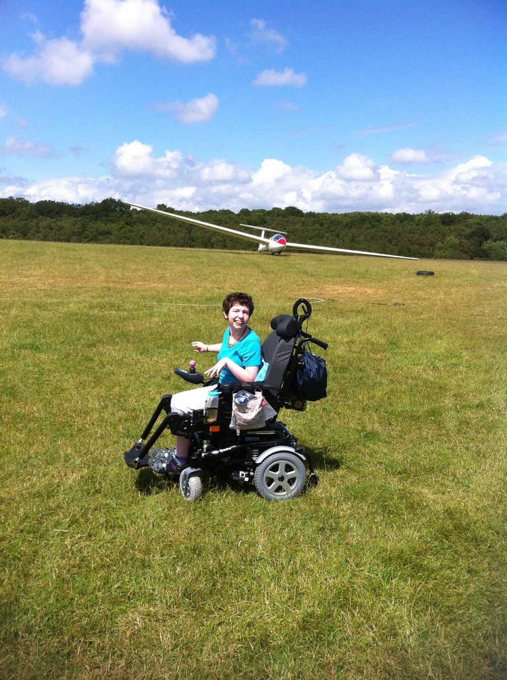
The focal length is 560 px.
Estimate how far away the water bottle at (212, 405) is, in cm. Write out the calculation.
Endpoints: (213, 389), (209, 422)
True size ≈ 26.9 cm
Size in the image = √((213 − 209)² + (422 − 389)²) = 33 px
Distance = focal length × true size / size in the image = 560 × 26.9 / 33 = 456.5 cm
